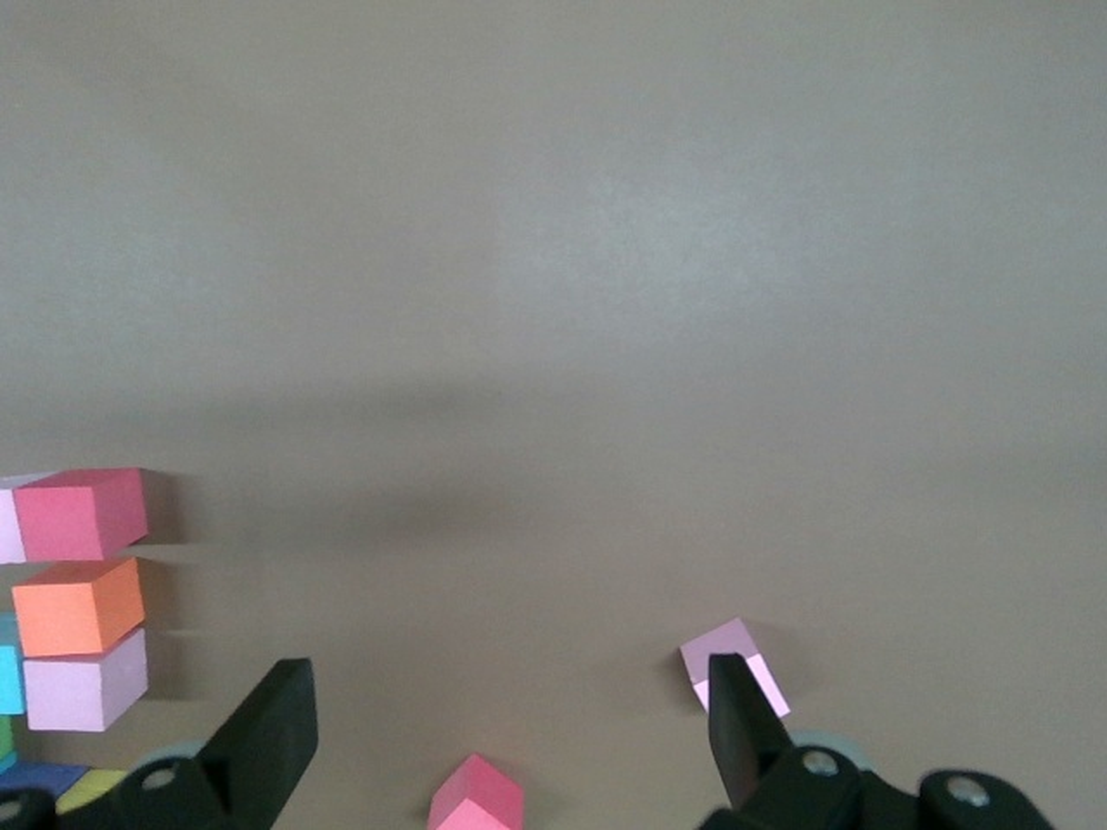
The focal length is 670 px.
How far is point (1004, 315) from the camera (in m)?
0.551
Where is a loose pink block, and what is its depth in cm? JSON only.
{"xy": [722, 640], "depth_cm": 57.6}
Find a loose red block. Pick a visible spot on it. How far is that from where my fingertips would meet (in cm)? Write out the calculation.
Where the fingertips would meet: pixel (513, 661), depth ≈ 16.4 cm
Loose red block: pixel (476, 796), depth ≈ 56.5 cm
Ahead = object depth − fingertip depth = 56.5 − 16.4 = 40.1 cm
Right of the fingertips ≈ -5.8 cm
Down from the fingertips ≈ 26.2 cm
Straight-line distance = √(ahead² + right² + down²) = √(40.1² + (-5.8)² + 26.2²) = 48.3 cm
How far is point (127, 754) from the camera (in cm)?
60.8
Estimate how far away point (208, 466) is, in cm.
56.5
